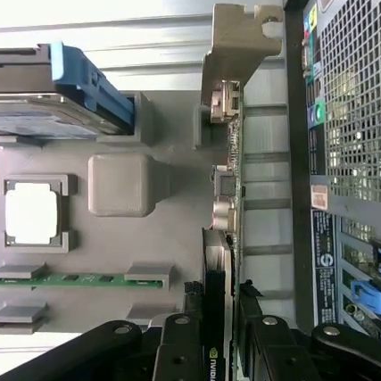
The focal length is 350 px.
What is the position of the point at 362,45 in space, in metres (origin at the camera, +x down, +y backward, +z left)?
(-0.075, -0.174, -0.088)

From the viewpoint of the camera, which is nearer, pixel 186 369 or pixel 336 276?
pixel 186 369

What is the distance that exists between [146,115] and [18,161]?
0.396 feet

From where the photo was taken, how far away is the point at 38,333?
317mm

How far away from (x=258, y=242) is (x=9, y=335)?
8.62 inches

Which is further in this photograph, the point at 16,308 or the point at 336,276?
the point at 16,308

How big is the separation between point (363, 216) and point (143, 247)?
182mm

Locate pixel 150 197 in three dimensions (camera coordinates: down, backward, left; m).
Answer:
(0.003, -0.162, 0.018)

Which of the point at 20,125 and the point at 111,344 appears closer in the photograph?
the point at 111,344

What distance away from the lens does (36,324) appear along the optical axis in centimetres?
29.2

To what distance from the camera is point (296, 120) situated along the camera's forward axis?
27.8 cm

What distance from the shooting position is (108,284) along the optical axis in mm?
280

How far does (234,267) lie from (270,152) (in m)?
0.180

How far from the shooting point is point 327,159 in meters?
0.239

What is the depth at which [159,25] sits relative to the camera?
30.0 centimetres

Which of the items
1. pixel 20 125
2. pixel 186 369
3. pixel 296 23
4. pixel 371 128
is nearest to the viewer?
pixel 186 369

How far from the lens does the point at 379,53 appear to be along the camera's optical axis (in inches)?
6.18

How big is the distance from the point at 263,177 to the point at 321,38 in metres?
0.117

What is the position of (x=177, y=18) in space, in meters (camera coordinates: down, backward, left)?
(-0.147, -0.299, 0.011)

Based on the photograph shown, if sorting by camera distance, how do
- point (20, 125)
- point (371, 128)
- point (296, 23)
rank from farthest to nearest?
point (296, 23) → point (20, 125) → point (371, 128)

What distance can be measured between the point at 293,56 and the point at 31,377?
0.272 meters

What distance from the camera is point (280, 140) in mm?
297

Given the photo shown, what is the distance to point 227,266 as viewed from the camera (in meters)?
0.137
